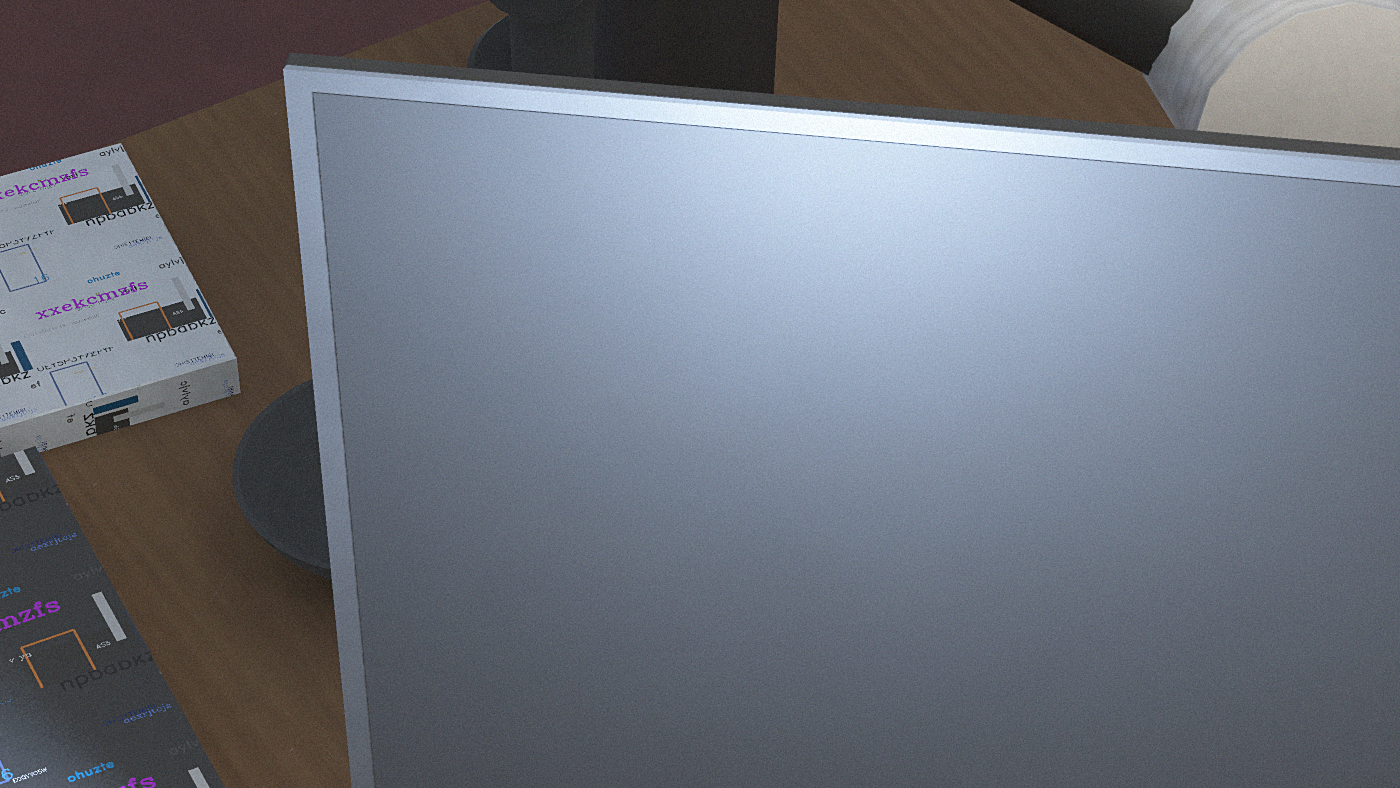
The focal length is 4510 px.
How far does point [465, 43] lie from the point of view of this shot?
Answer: Looks like 2.17 metres.
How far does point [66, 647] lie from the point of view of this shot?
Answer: Looks like 1.84 metres.
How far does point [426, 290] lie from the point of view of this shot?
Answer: Looks like 1.44 metres.
